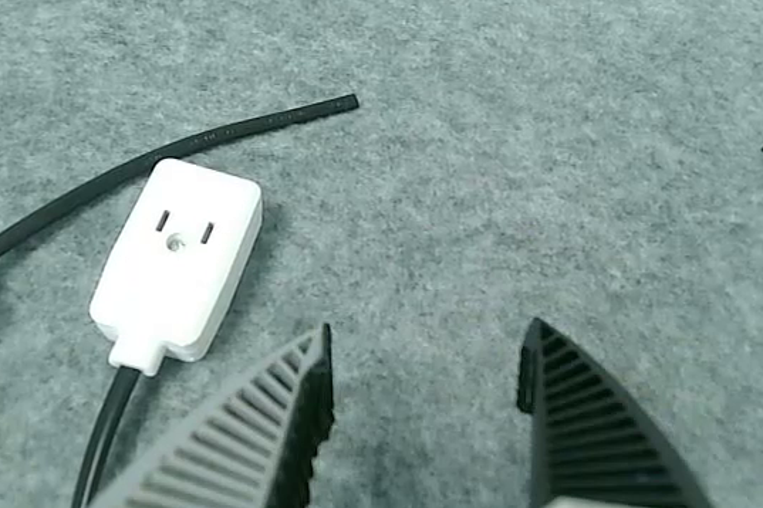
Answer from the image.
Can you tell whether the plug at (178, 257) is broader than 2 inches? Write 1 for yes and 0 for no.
0
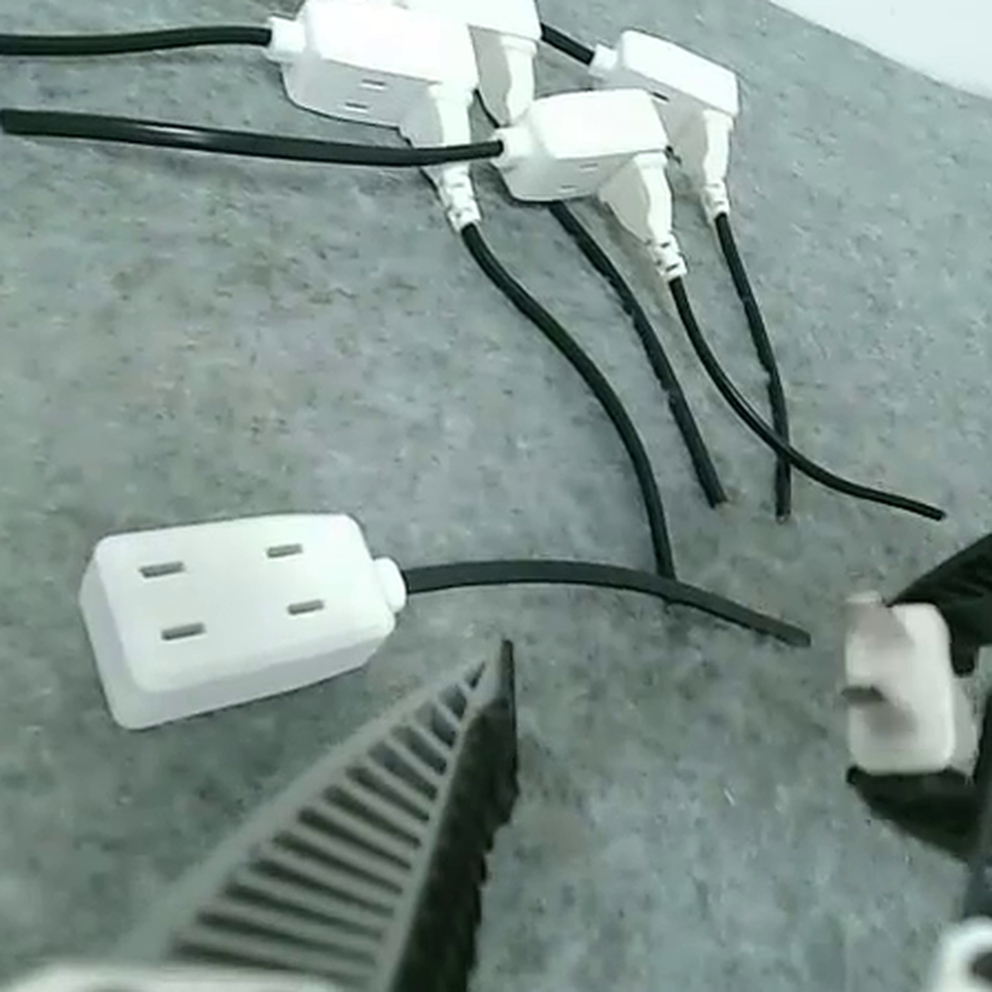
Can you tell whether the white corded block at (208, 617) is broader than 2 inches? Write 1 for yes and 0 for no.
0
